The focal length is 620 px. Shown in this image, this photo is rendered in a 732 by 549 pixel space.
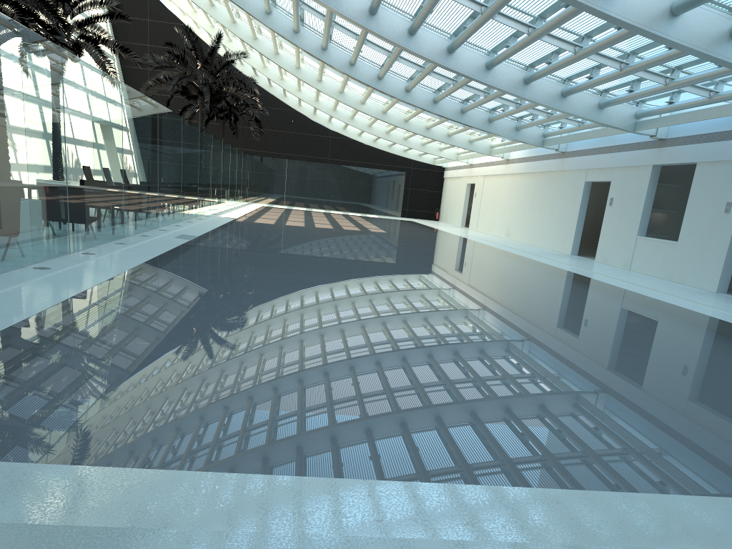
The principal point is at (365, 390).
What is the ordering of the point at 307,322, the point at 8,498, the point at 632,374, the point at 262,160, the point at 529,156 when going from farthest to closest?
the point at 262,160
the point at 529,156
the point at 307,322
the point at 632,374
the point at 8,498

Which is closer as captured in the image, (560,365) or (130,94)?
(560,365)

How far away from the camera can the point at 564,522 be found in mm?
2704

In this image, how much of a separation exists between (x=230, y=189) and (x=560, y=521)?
91.3 ft

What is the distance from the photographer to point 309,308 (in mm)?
6977

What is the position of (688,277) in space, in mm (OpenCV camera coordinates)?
(7176, -2529, 13888)

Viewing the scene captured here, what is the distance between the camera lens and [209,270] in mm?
9004

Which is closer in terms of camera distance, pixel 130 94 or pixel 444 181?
pixel 130 94

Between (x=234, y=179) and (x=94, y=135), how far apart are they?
20812mm

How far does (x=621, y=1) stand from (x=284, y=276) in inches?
236

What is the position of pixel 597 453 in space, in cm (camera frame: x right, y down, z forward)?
(134, 36, 359)

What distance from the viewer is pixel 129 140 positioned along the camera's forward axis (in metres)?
11.5

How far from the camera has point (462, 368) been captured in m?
5.12

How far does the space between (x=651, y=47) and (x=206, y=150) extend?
551 inches

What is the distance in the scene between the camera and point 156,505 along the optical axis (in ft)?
8.21

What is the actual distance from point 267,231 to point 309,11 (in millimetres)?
5766

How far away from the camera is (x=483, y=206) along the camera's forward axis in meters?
30.1

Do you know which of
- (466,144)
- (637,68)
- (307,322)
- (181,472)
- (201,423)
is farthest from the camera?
(466,144)

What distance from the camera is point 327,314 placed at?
22.2 ft

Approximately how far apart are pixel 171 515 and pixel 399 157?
3878 centimetres

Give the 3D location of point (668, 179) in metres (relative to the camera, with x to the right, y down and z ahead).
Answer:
(8.39, -5.84, 17.28)

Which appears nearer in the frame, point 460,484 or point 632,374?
point 460,484

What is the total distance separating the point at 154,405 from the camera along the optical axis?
361 cm
